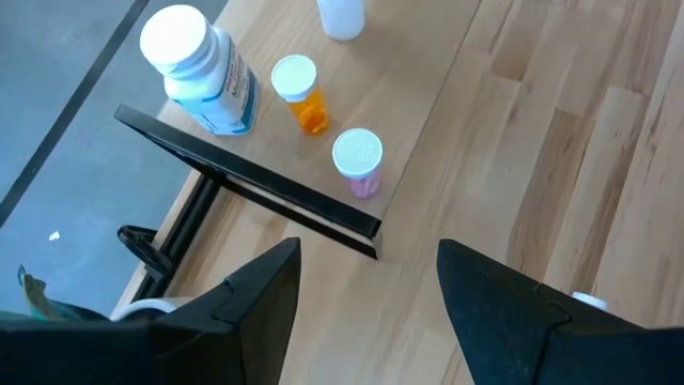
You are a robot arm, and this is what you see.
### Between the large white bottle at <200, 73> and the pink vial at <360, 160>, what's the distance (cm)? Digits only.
10.3

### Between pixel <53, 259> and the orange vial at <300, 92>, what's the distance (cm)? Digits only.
162.5

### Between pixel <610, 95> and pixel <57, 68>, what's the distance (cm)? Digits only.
205.4

